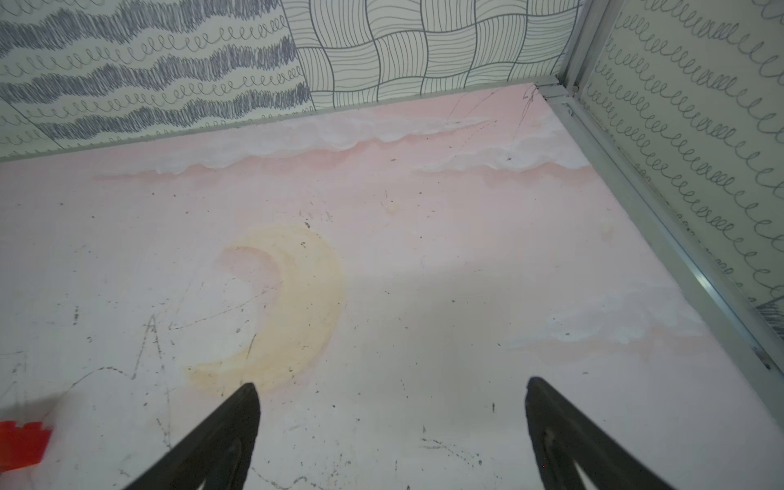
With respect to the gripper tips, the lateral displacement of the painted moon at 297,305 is 8.1 cm to the left.
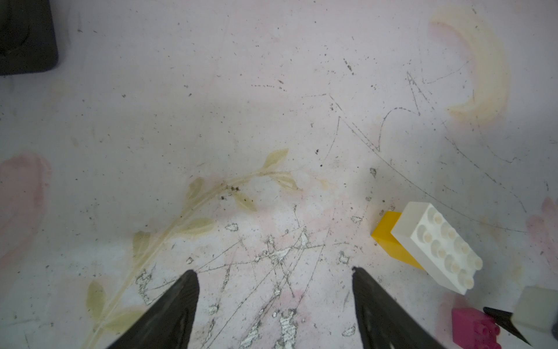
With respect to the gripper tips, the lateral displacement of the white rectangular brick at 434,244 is 11.8 cm to the right.
